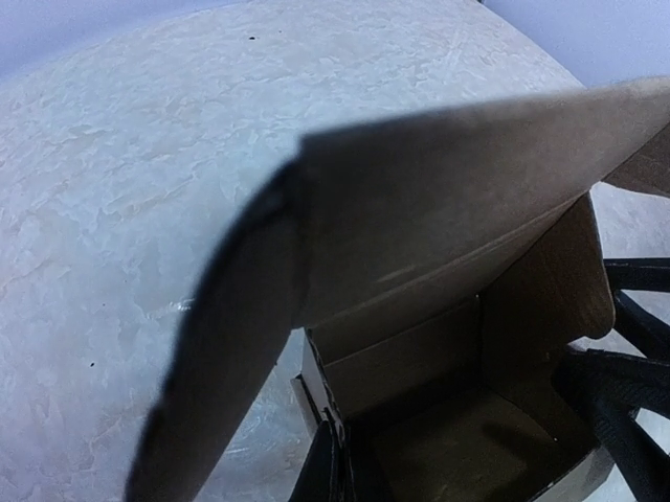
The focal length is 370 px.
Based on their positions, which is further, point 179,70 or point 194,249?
point 179,70

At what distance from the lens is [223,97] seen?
1.033ft

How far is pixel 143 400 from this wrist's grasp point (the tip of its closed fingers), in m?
0.148

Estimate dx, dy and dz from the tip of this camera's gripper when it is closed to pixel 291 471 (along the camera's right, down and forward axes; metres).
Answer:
(-0.025, 0.068, 0.081)

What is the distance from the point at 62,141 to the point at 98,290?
175 millimetres

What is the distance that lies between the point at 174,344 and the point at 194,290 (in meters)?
0.037

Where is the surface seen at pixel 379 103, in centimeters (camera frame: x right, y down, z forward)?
(4.1, -14.2, 33.3)

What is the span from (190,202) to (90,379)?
141 mm

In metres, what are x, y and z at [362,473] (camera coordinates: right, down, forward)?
(0.006, 0.046, 0.067)

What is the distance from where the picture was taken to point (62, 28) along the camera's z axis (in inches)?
13.37

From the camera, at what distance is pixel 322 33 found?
15.57 inches

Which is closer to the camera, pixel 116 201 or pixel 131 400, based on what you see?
pixel 131 400

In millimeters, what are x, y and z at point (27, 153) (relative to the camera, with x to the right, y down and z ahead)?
(-299, -96, 262)

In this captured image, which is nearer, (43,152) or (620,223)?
(43,152)

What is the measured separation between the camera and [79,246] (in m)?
0.225

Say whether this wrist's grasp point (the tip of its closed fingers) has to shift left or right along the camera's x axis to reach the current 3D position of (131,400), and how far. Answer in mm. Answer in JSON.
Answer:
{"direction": "left", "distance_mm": 121}

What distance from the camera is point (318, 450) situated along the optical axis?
3.01 inches

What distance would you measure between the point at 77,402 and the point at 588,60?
78.2 cm

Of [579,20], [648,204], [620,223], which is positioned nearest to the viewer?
[620,223]

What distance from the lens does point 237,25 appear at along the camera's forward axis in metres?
0.391

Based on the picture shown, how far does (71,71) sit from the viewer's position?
1.079 feet

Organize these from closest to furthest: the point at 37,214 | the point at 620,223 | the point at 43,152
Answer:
1. the point at 37,214
2. the point at 43,152
3. the point at 620,223

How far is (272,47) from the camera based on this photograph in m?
0.368

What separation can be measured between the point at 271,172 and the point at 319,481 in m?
0.240

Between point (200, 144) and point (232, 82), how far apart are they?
9.2 centimetres

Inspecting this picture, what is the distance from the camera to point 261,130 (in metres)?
0.297

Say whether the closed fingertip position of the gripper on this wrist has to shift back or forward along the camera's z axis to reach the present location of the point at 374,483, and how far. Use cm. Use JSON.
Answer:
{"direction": "back", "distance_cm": 3.1}
